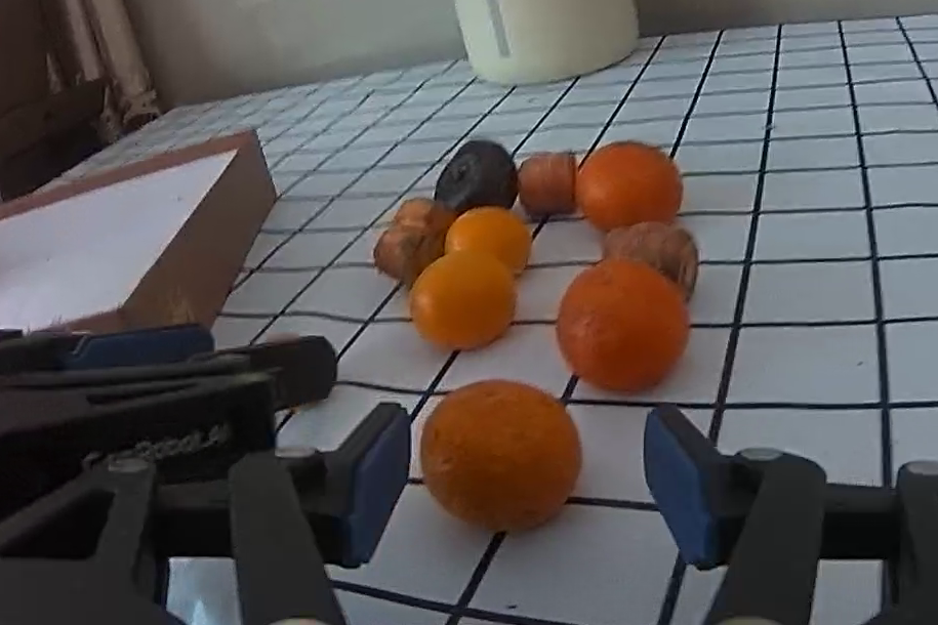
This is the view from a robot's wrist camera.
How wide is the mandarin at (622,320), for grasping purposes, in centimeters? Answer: around 3.9 centimeters
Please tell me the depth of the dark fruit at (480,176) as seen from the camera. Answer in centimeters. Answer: around 33.5 centimeters
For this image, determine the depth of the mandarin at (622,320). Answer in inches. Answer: around 8.5 inches
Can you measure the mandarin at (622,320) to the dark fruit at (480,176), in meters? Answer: around 0.138 meters
